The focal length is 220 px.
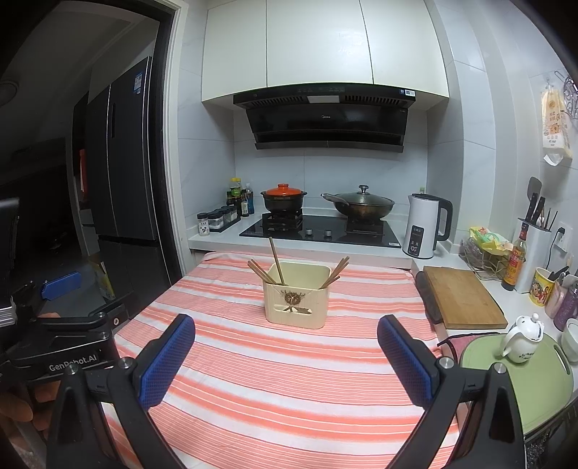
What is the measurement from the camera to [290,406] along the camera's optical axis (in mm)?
336

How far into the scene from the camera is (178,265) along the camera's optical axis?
1.025 metres

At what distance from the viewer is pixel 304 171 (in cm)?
132.8

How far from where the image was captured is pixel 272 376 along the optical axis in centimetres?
40.6

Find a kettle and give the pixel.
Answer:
(425, 225)

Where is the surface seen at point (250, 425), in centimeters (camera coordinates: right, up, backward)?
(-6.0, -31.0, -29.5)

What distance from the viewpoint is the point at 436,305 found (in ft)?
1.572

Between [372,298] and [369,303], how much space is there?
32 mm

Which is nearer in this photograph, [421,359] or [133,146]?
[421,359]

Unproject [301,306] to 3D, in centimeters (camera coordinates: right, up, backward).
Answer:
(3.8, -13.7, -52.1)

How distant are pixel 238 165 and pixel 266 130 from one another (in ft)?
1.192

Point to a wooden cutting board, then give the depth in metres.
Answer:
(462, 299), 0.460 metres

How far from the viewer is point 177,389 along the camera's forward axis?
352 mm

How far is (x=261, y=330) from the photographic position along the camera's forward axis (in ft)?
1.771

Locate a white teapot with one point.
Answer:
(521,339)

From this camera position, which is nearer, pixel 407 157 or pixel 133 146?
pixel 133 146

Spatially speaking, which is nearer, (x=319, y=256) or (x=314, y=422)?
(x=314, y=422)

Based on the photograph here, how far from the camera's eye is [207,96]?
0.927 metres

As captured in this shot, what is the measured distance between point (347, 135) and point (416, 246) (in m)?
0.722

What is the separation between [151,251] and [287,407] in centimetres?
106.8
